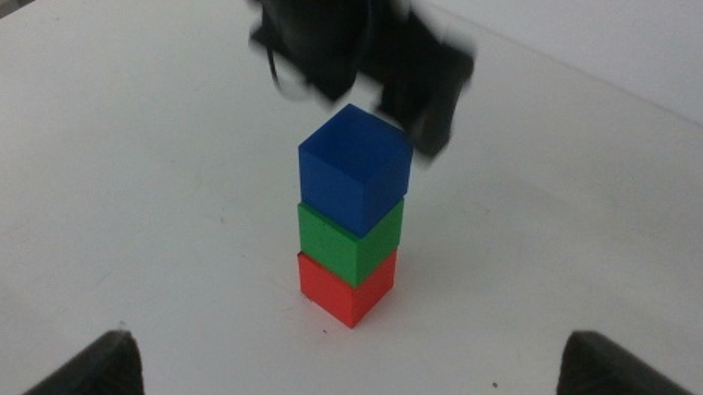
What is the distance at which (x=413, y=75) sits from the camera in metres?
0.312

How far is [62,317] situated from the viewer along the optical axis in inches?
19.22

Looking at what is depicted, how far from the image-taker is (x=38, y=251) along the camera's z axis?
0.523 metres

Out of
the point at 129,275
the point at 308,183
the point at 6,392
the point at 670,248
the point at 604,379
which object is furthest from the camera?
the point at 670,248

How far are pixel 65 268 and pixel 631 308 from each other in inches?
16.78

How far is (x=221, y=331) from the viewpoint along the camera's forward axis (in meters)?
0.485

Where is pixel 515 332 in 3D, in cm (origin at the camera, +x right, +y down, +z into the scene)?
(11.7, 9.7, 49.4)

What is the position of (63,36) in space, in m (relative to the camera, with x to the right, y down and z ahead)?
(-0.296, -0.165, 0.688)

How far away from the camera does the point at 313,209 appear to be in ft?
1.405

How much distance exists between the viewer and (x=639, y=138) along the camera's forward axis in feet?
2.046

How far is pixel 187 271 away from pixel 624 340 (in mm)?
323

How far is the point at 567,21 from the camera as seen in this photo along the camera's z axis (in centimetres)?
66.1

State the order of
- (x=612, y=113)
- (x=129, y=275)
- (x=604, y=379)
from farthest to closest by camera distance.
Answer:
(x=612, y=113) → (x=129, y=275) → (x=604, y=379)

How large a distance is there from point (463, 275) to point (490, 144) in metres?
0.143

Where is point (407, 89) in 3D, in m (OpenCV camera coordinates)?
(0.026, -0.050, 0.320)

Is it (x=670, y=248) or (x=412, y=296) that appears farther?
(x=670, y=248)

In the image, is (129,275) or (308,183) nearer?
(308,183)

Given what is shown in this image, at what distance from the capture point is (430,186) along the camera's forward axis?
579 millimetres

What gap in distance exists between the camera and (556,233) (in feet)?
1.815

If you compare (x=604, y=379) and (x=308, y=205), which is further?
(x=308, y=205)

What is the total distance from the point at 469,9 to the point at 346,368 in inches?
16.76

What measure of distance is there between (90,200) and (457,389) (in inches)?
12.93

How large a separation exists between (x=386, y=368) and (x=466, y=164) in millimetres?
207
